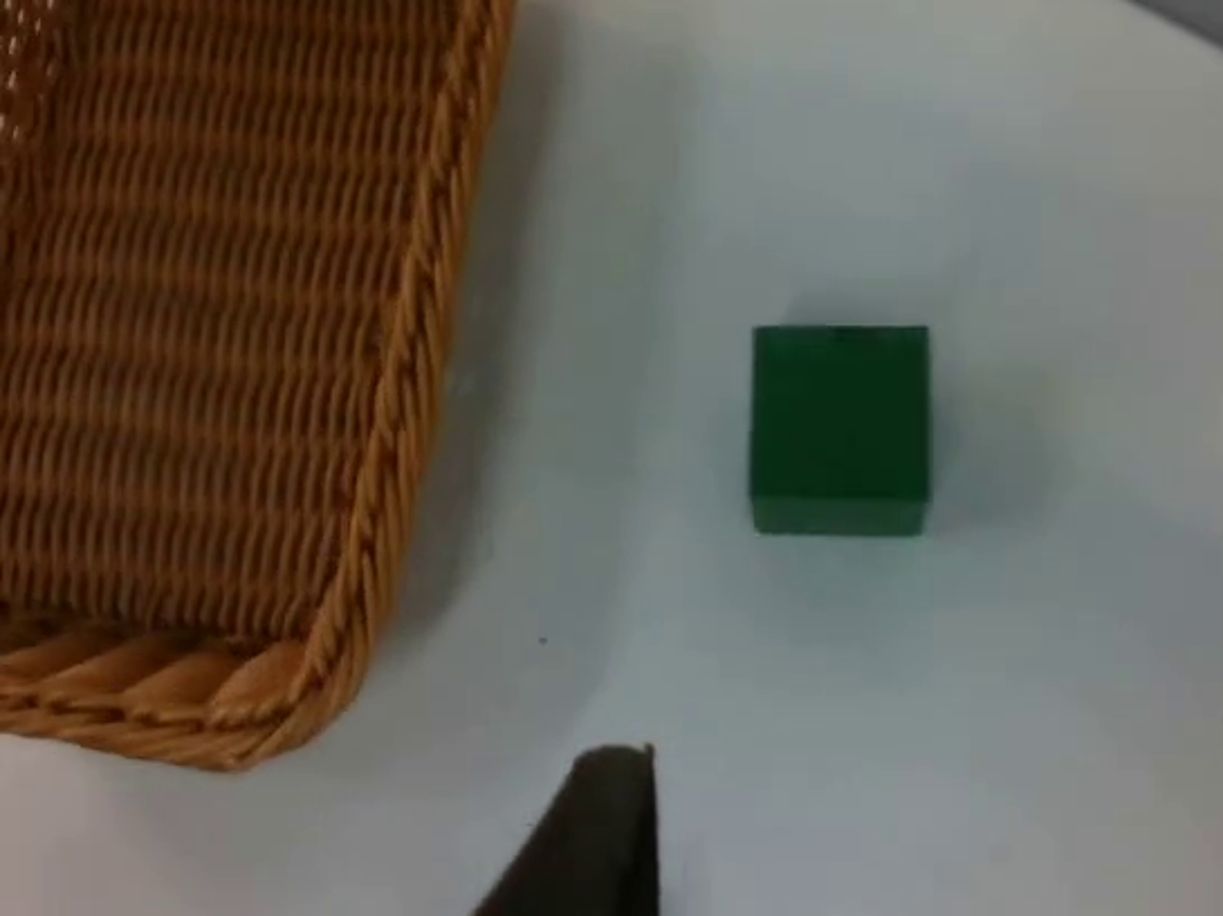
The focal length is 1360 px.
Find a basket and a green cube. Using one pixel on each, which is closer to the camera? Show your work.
Basket: at (252, 77), depth ≈ 45.1 cm
Green cube: at (840, 443), depth ≈ 36.3 cm
Compare the depths: 36.3 < 45.1
Closer: green cube
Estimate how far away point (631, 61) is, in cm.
45.3
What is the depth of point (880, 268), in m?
0.427
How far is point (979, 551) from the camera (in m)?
0.402
